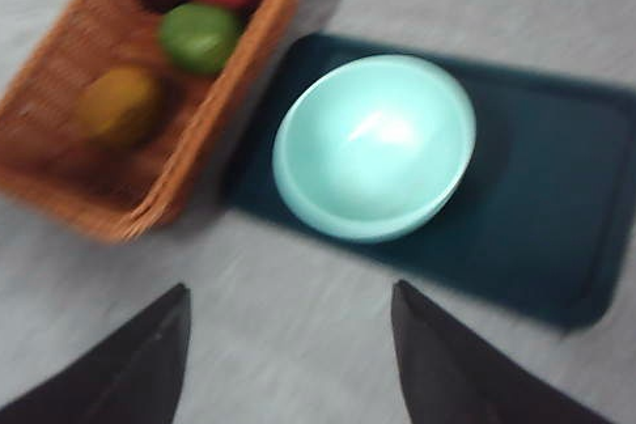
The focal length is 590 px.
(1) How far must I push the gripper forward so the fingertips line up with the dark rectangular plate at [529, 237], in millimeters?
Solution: Roughly 218 millimeters
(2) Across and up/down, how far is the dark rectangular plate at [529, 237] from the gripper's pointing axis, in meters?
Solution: Right: 0.15 meters, down: 0.10 meters
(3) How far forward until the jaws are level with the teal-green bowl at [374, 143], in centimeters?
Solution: Roughly 29 centimeters
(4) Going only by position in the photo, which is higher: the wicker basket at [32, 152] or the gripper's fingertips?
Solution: The wicker basket at [32, 152]
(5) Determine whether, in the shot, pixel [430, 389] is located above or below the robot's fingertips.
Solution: Below
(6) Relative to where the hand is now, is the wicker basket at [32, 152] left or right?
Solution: Left
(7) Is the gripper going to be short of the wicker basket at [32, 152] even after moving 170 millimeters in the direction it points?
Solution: Yes
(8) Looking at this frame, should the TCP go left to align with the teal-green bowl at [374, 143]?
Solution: No
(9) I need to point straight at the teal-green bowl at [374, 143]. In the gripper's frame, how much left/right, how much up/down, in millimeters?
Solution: Right: 62 millimeters, down: 68 millimeters
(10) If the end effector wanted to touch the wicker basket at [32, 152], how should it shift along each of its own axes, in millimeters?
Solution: Left: 215 millimeters, down: 102 millimeters, forward: 364 millimeters
